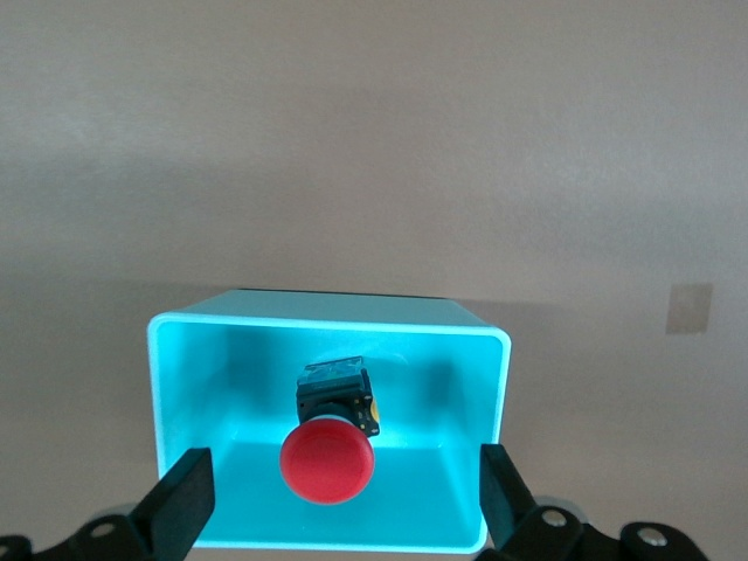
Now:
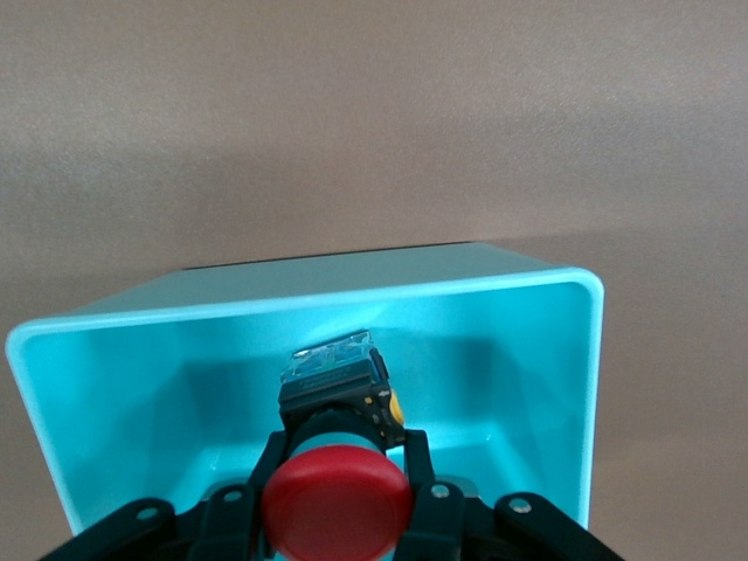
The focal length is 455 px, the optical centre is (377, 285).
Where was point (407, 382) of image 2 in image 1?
[385, 394]
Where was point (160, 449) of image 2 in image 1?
[205, 414]
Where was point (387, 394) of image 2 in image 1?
[370, 398]
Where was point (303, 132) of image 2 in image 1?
[338, 208]
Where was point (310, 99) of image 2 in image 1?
[346, 188]
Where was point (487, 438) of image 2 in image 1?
[439, 446]
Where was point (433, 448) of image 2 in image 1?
[399, 447]
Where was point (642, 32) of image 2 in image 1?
[576, 175]
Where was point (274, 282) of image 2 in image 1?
[308, 310]
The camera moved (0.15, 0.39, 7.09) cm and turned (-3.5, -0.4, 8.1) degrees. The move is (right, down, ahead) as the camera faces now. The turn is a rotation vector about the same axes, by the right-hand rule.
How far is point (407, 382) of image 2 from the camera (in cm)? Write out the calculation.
In image 1: (385, 394)
Lens distortion: small
With the camera's turn undone = (385, 394) rotated by (3.5, 0.4, -8.1) degrees = (401, 363)
Parallax in y = 363 − 382 = -19 px
Pixels from centre = 363 − 285 = 78 px
Depth = (focal length × move down − pixels from centre × move ahead) / parallax = (455 × 0.39 − 78 × 7.09) / (-19) = (177.45 − 553.02) / (-19) = -375.57 / (-19) = 19.8 cm
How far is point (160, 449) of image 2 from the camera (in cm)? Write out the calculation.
In image 1: (205, 414)
Lens distortion: small
With the camera's turn undone = (205, 414) rotated by (3.5, 0.4, -8.1) degrees = (229, 406)
Parallax in x = 229 − 160 = 69 px
Pixels from centre = 229 − 377 = -148 px
Depth = (focal length × move right − pixels from centre × move ahead) / parallax = (455 × 0.15 − (-148) × 7.09) / 69 = (68.25 − (-1049.32)) / 69 = 1117.57 / 69 = 16.2 cm
